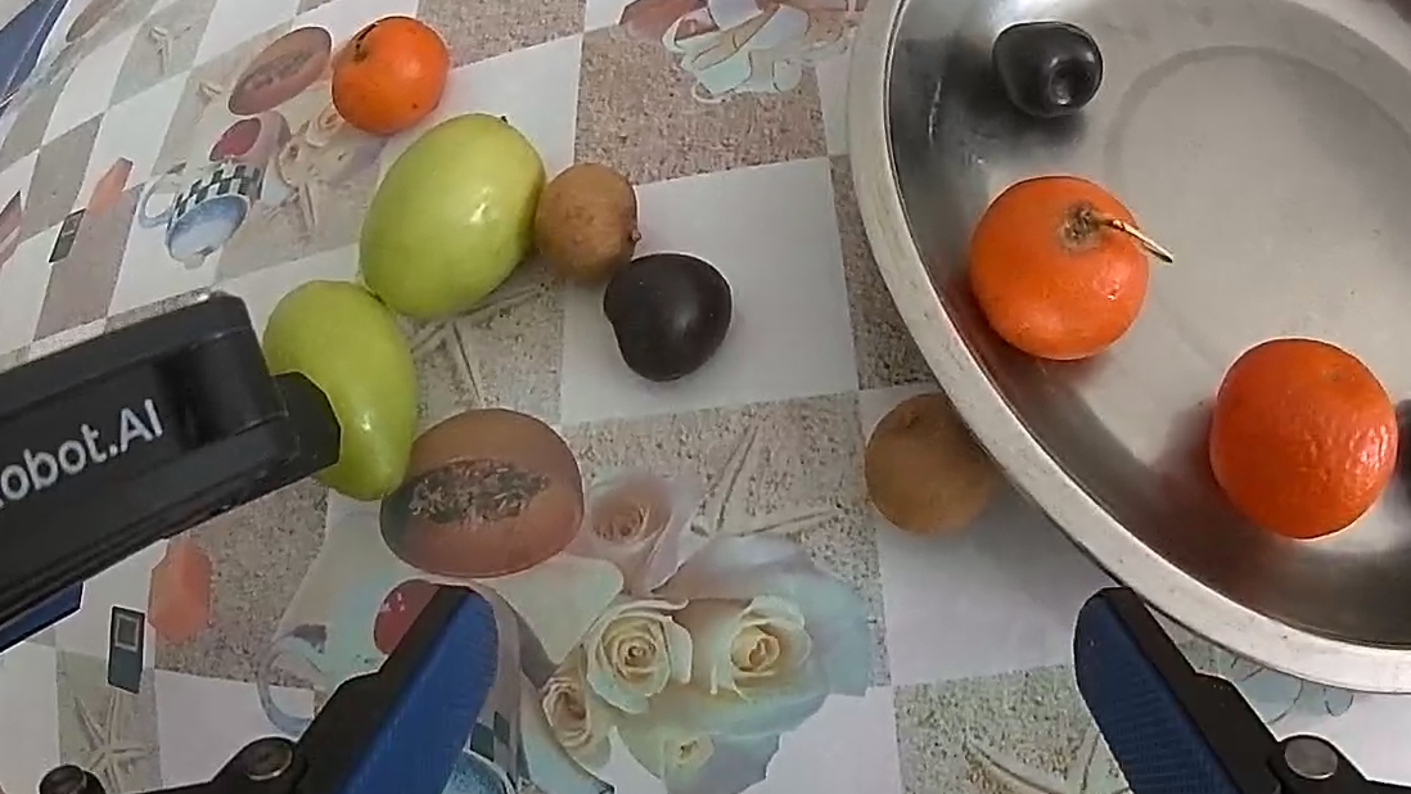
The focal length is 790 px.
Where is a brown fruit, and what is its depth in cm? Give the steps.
Pixel: (929, 474)
Opposite edges: (885, 417), (963, 527)
Span in the image = sqrt((963 - 885)^2 + (527 - 417)^2) = 135 px
Real span: about 2.4 cm
Distance from the camera = focal length * real span / span in the image = 790 * 2.4 / 135 = 14.0 cm
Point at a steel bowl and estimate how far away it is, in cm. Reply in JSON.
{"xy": [1358, 156], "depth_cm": 16.7}
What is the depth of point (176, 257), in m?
0.213
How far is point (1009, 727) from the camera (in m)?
0.134
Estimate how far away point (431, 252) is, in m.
0.157
